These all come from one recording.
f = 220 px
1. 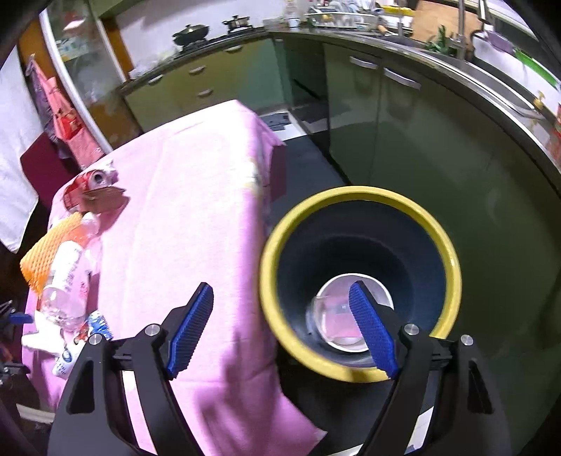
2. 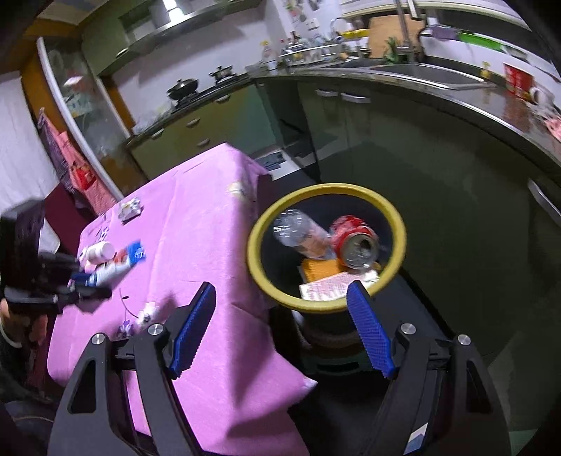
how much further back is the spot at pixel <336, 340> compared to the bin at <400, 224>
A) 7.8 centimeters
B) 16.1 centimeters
B
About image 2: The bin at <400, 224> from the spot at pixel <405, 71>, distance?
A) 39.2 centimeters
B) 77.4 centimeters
B
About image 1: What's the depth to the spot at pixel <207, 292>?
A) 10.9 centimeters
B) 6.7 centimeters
A
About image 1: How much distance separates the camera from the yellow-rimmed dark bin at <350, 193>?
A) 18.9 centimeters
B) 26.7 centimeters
B
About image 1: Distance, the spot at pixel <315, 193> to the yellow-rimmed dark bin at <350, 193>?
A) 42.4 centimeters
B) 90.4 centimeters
B
